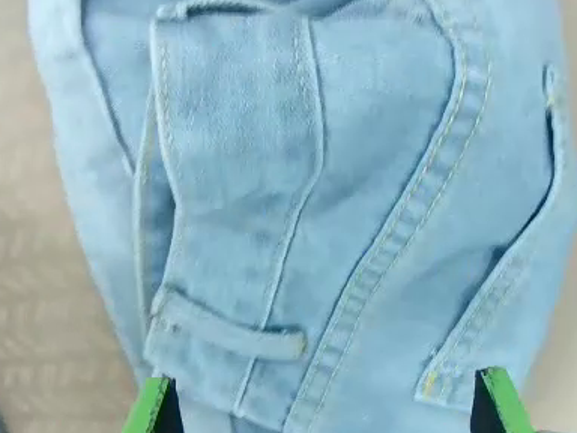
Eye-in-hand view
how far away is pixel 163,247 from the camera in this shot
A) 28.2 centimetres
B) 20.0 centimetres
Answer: B
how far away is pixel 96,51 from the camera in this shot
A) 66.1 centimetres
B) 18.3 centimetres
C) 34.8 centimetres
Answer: B
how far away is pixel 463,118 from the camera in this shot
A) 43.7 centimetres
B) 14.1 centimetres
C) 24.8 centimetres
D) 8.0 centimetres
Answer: B
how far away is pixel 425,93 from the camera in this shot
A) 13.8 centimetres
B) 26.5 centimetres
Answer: A
